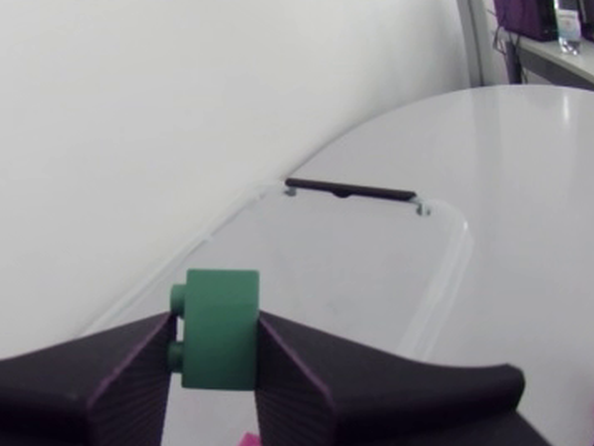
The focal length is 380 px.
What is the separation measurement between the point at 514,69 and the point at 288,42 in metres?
1.072

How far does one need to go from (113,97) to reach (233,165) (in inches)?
9.12

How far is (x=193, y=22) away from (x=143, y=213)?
0.978ft

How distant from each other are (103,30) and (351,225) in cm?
39.6

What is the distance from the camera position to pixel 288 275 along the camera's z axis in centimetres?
35.1

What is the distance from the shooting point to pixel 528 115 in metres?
0.631

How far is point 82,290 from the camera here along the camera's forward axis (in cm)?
46.5

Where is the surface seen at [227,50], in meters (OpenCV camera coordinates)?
(-0.100, -0.272, 0.544)

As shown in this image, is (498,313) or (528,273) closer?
(498,313)

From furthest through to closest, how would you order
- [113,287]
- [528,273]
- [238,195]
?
[238,195] → [113,287] → [528,273]

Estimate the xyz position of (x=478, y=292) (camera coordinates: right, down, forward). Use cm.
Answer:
(20.2, 7.3, 37.7)

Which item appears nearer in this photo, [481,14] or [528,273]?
[528,273]

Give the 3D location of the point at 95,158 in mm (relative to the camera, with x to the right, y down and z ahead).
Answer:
(-261, -86, 439)

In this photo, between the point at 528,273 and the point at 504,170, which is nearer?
the point at 528,273

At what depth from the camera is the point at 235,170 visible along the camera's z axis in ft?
2.021

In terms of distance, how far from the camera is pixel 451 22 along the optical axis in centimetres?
115.7

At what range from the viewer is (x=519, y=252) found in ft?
1.307

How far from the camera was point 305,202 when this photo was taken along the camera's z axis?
0.957ft

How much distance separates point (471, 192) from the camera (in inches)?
20.02

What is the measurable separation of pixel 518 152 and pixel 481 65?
35.3 centimetres

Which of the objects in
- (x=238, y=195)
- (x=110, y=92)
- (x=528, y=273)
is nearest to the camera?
(x=528, y=273)

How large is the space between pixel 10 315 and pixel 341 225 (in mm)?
444

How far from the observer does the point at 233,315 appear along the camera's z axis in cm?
9.8
